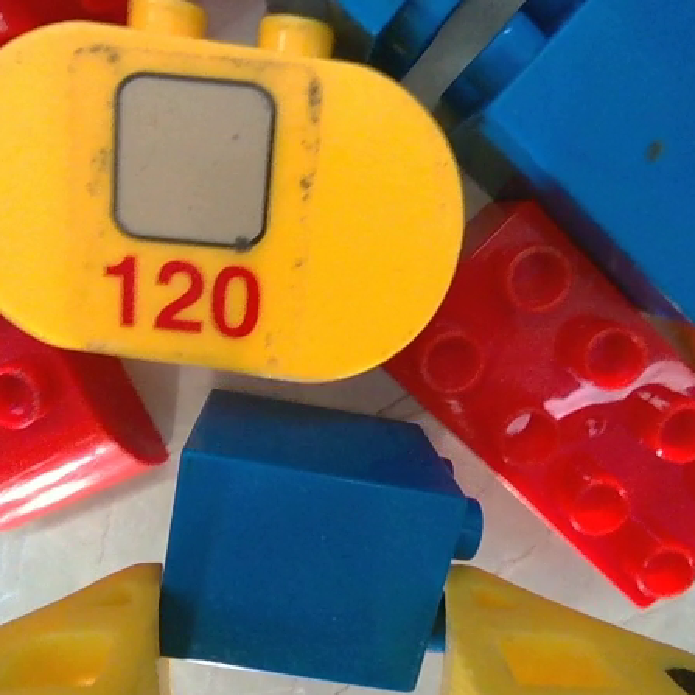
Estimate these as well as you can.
### What's the range from the camera to the blue brick at (x=311, y=537)?
Approximately 8.2 cm

### What's the minimum gripper opening that fits around the blue brick at (x=311, y=537)?
Approximately 3.8 cm

